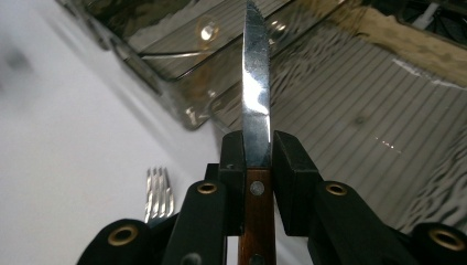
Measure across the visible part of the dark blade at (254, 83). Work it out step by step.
True size ≈ 1.1 cm
Edges: (242, 83), (268, 83)
Size in pixels = 268 - 242 = 26 px
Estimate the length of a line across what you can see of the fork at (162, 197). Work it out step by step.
True size ≈ 2.4 cm
Edges: (147, 196), (173, 198)
Size in pixels = sqrt((173 - 147)^2 + (198 - 196)^2) = 26 px
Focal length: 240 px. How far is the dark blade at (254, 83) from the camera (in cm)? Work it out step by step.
Depth = focal length * true size / size in pixels = 240 * 1.1 / 26 = 10.2 cm
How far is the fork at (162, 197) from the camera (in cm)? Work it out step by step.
Depth = focal length * true size / size in pixels = 240 * 2.4 / 26 = 22.2 cm
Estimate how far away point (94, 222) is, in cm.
20.5
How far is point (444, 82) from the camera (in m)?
0.26
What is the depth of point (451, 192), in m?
0.16
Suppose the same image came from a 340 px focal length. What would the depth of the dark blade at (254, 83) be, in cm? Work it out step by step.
Depth = focal length * true size / size in pixels = 340 * 1.1 / 26 = 14.4 cm
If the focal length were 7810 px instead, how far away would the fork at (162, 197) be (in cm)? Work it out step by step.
Depth = focal length * true size / size in pixels = 7810 * 2.4 / 26 = 720.9 cm
